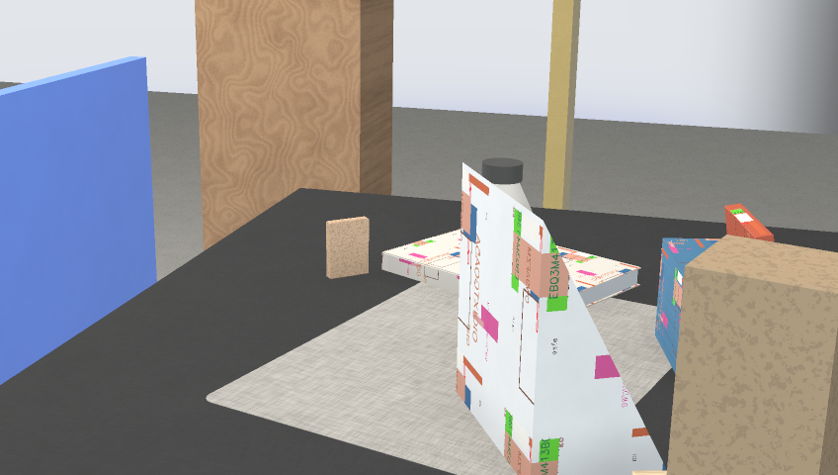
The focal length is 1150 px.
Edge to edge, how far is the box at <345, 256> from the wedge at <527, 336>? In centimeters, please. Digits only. 26.0
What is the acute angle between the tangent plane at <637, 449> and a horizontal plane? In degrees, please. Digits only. 90
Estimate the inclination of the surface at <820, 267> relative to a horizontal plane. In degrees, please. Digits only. 0
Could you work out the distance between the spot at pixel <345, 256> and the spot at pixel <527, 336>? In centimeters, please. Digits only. 39.7
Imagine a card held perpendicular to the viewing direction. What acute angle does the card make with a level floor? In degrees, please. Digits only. 74
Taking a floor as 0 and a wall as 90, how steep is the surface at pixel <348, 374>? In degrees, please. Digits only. 0
